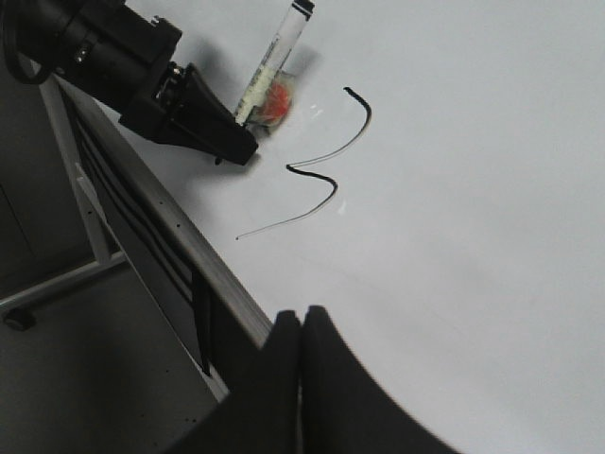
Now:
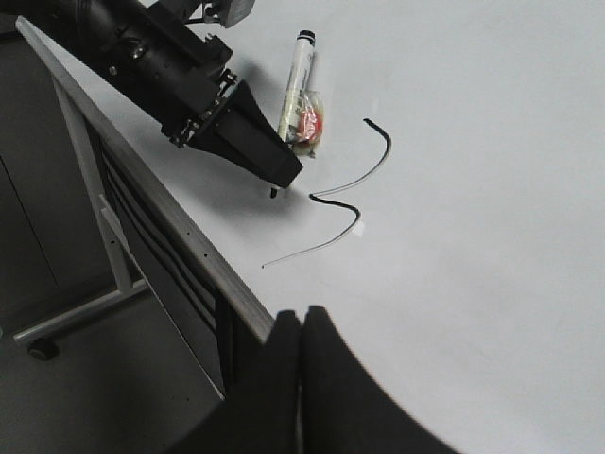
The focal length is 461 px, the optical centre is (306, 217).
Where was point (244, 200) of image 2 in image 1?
[219, 170]
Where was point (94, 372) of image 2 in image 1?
[71, 343]
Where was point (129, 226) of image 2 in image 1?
[104, 196]
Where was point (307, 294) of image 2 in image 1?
[283, 268]
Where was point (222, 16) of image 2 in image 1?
moved
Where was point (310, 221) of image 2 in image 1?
[287, 192]
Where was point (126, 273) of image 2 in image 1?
[104, 245]
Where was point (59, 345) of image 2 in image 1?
[35, 316]
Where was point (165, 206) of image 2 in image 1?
[138, 175]
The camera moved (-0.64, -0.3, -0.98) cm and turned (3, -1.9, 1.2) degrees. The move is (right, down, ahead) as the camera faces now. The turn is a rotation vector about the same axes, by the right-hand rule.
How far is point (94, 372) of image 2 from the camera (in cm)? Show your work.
Same point in image 1: (71, 343)
Lens distortion: small
Corrected for the turn = (71, 343) rotated by (-3, 1.9, -1.2) degrees = (89, 372)
Parallax in x = 89 − 94 = -5 px, too small to triangulate
Estimated depth ≈ 119.7 cm
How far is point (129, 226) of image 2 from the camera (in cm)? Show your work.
Same point in image 1: (104, 196)
Lens distortion: small
Corrected for the turn = (104, 196) rotated by (-3, 1.9, -1.2) degrees = (122, 224)
Parallax in x = 122 − 129 = -7 px, too small to triangulate
Estimated depth ≈ 78.0 cm
